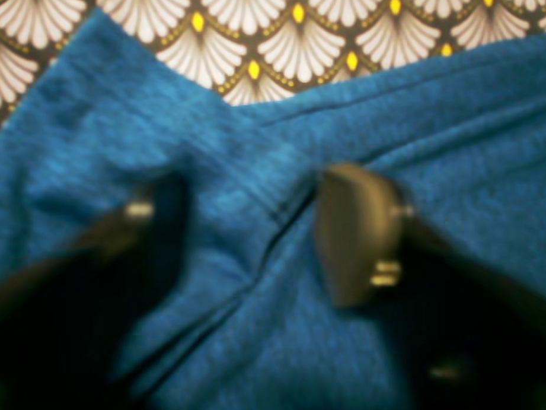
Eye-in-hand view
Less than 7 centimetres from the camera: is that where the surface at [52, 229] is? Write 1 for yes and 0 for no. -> 0
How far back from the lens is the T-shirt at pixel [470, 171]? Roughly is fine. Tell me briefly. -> Depth: 11 centimetres.
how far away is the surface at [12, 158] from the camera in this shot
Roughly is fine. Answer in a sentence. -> Its depth is about 10 centimetres.
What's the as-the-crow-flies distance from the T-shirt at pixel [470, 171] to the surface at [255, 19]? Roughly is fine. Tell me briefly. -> Looks like 9 centimetres.
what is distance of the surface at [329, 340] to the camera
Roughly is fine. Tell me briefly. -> Depth: 10 centimetres.
